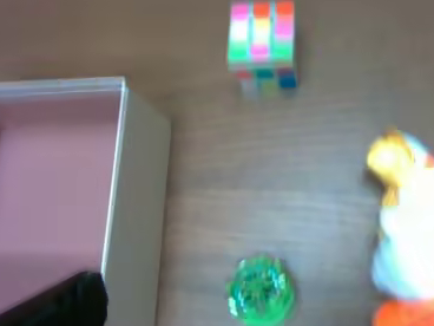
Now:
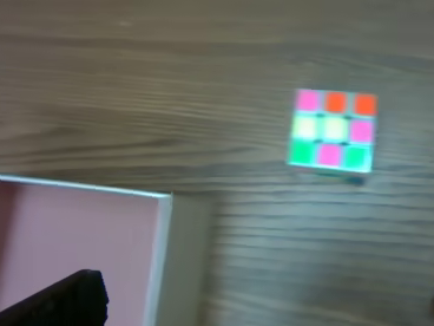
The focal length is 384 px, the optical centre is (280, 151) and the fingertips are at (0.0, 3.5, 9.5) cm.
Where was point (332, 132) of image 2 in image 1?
[260, 31]
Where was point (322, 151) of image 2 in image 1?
[254, 48]
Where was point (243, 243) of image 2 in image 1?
[200, 150]
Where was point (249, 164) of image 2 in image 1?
[201, 90]
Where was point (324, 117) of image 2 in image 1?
[253, 20]
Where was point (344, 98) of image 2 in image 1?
[267, 3]
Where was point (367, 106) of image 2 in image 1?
[285, 7]
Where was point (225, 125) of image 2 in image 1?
[180, 59]
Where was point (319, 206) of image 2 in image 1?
[262, 111]
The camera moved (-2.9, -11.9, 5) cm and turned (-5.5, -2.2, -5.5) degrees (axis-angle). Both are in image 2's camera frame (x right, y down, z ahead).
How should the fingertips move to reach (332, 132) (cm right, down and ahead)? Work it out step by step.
Match in image 1: (260, 31)
Lens distortion: small
Without the rotation = (260, 31) rotated by (5.5, 2.2, 5.5) degrees = (288, -11)
Shift in y = -11 − 132 = -143 px
Pixels from centre = -11 − 151 = -162 px
Depth = (focal length × move down − pixels from centre × move ahead) ÷ shift = (384 × (-11.9) − (-162) × 5) ÷ (-143) = (-4569.6 − (-810)) ÷ (-143) = -3759.6 ÷ (-143) = 26.3 cm
Right of the camera = (x − centre x) × depth ÷ focal length = (332 − 280) × 26.3 ÷ 384 = 3.6 cm
Down from the camera = (y − centre y) × depth ÷ focal length = (132 − 151) × 26.3 ÷ 384 = -1.3 cm
Offset = (right, down, depth) − fingertips = (3.6, -1.3, 26.3) − (0.0, 3.5, 9.5) = (3.6, -4.8, 16.8) cm
Between the fingers? no
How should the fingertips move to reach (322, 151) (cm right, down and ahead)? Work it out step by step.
Match in image 1: (254, 48)
Lens distortion: small
Without the rotation = (254, 48) rotated by (5.5, 2.2, 5.5) degrees = (280, 6)
Shift in y = 6 − 151 = -145 px
Pixels from centre = 6 − 151 = -145 px
Depth = (focal length × move down − pixels from centre × move ahead) ÷ shift = (384 × (-11.9) − (-145) × 5) ÷ (-145) = (-4569.6 − (-725)) ÷ (-145) = -3844.6 ÷ (-145) = 26.5 cm
Right of the camera = (x − centre x) × depth ÷ focal length = (322 − 280) × 26.5 ÷ 384 = 2.9 cm
Down from the camera = (y − centre y) × depth ÷ focal length = (151 − 151) × 26.5 ÷ 384 = 0.0 cm
Offset = (right, down, depth) − fingertips = (2.9, 0.0, 26.5) − (0.0, 3.5, 9.5) = (2.9, -3.5, 17.0) cm
Between the fingers? no
